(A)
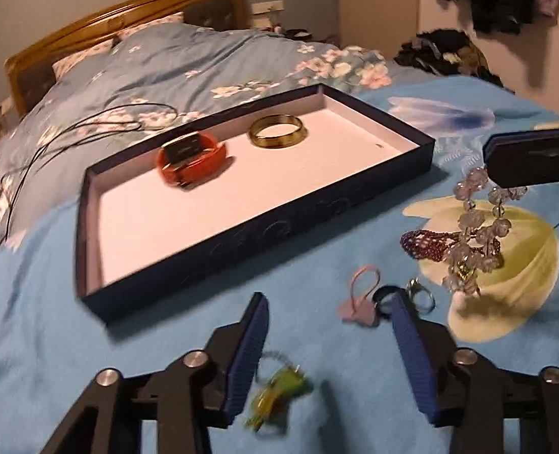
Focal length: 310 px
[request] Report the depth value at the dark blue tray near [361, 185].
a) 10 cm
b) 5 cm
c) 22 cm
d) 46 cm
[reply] c
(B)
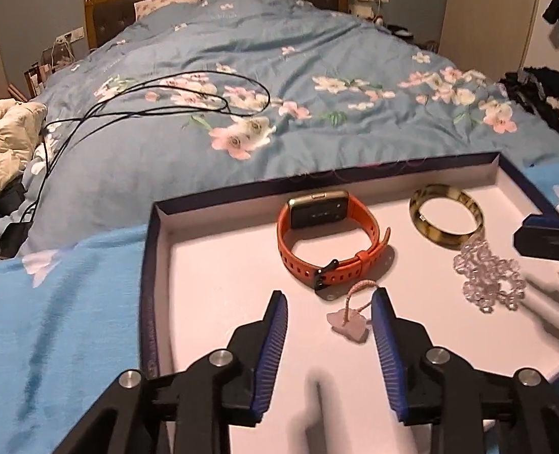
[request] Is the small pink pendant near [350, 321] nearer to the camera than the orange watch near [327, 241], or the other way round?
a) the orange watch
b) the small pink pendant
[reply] b
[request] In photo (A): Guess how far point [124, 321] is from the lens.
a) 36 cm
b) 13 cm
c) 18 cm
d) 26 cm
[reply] c
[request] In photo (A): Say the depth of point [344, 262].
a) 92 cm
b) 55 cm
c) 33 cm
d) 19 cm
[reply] d
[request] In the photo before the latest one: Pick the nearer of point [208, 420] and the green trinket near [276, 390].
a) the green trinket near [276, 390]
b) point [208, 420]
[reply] b
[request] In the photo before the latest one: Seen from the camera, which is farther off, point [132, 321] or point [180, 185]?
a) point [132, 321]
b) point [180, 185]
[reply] b
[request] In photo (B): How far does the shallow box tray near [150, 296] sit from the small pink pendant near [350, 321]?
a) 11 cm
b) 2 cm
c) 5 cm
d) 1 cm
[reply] a
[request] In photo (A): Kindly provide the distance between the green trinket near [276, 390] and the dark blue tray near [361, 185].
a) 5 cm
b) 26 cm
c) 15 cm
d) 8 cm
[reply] c
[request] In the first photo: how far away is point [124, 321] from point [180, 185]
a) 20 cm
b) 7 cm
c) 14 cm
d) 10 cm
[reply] c
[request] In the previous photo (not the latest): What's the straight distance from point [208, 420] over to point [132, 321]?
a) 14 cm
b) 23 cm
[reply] a
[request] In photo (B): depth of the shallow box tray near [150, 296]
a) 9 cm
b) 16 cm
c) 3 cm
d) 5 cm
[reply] b
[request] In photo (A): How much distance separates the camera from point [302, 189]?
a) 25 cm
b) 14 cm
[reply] a
